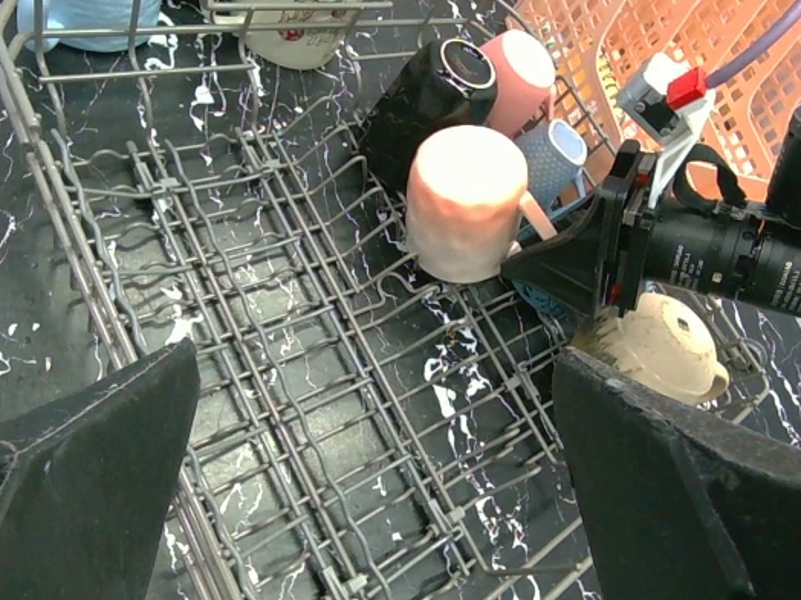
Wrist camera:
**If this image were spun half a turn, would the gripper appear right of the tan cup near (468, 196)?**
yes

**If the gripper needs to retreat from the tan cup, does it go right or left from the camera's viewpoint?**
left

